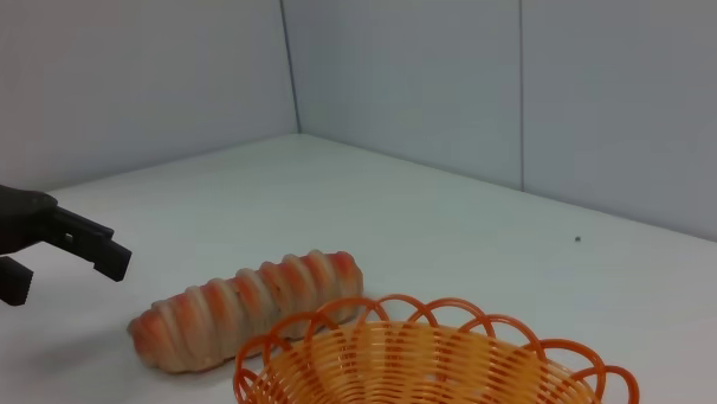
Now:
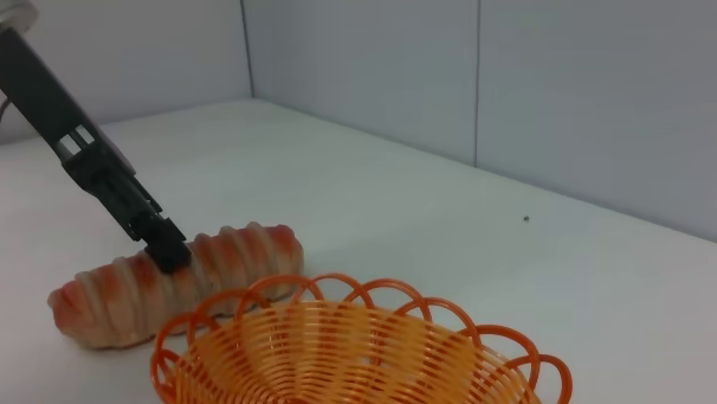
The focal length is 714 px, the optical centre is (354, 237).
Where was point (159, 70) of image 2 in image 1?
[210, 111]
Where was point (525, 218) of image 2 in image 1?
[577, 239]
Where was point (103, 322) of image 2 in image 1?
[181, 347]
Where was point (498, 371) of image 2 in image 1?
[564, 383]
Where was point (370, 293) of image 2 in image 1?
[434, 312]
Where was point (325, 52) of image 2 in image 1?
[370, 87]
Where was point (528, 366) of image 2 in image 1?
[594, 377]
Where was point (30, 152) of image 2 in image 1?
[93, 192]
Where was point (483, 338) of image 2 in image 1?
[547, 352]
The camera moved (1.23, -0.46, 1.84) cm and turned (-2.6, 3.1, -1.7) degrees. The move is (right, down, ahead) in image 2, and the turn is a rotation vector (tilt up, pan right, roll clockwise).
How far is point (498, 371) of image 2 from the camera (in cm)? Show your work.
Match in image 1: (564, 383)
Lens distortion: small
With the camera's turn undone = (564, 383) rotated by (2.6, -3.1, 1.7) degrees = (517, 353)
Parallax in x = 517 − 498 = 19 px
Pixels from centre = 517 − 354 = 163 px
Depth = (focal length × move right − pixels from centre × move ahead) / parallax = (714 × 1.23 − 163 × 1.84) / 19 = (878.22 − 299.92) / 19 = 578.3 / 19 = 30.4 cm
